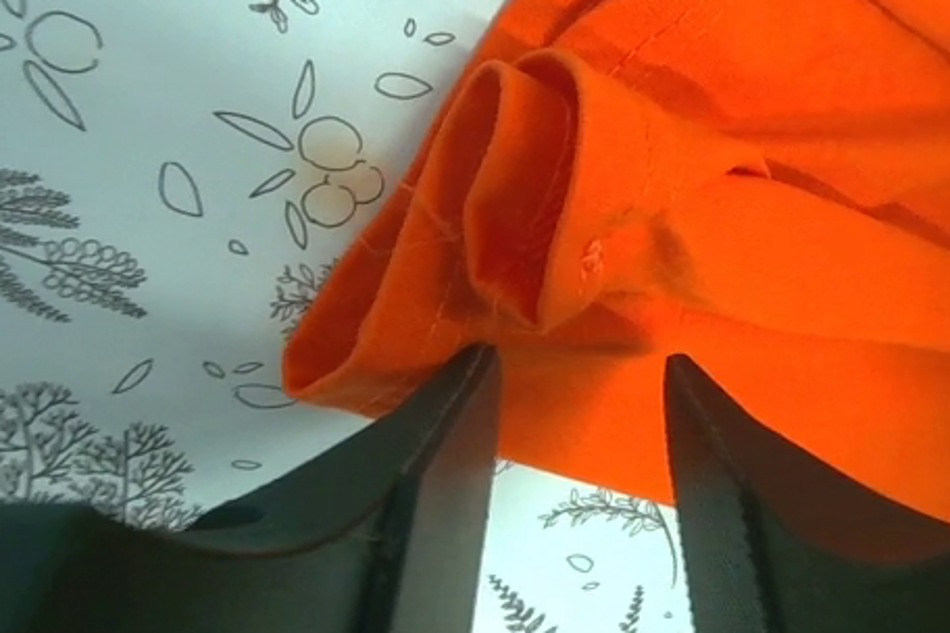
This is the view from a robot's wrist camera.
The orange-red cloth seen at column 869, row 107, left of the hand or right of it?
Right.

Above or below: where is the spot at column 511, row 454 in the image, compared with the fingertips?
Below.

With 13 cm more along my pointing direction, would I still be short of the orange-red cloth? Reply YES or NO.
NO.

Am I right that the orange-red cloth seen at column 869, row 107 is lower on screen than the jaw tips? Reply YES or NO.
NO.

